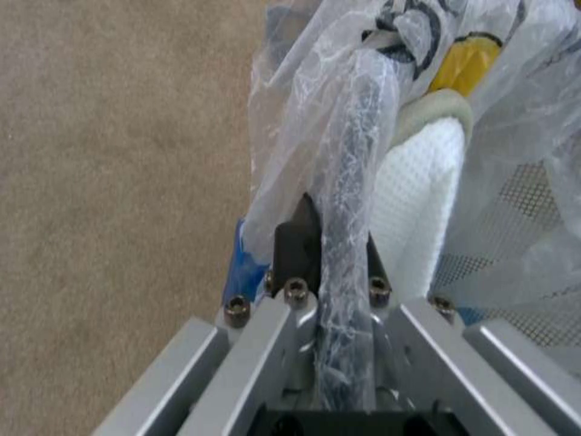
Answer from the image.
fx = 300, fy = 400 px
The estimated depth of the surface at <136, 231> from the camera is 38 cm.
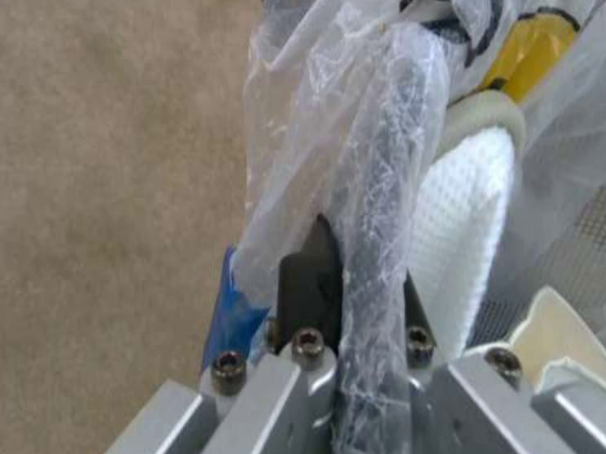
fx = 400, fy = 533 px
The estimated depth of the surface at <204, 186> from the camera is 53 cm.
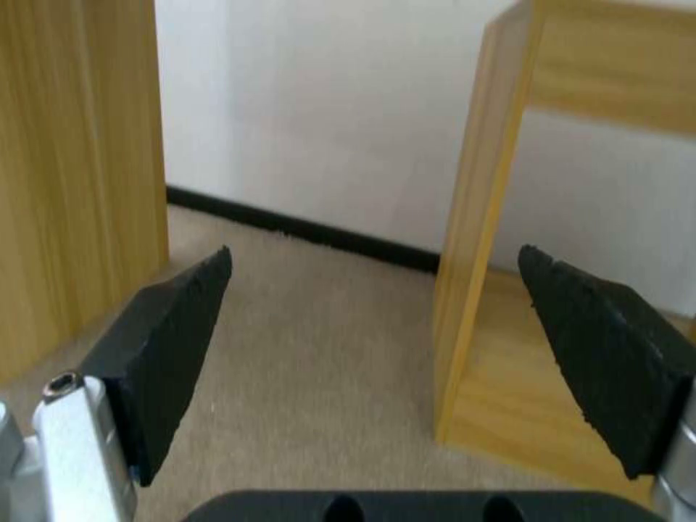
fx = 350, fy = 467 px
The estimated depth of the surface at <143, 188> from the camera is 73 cm.
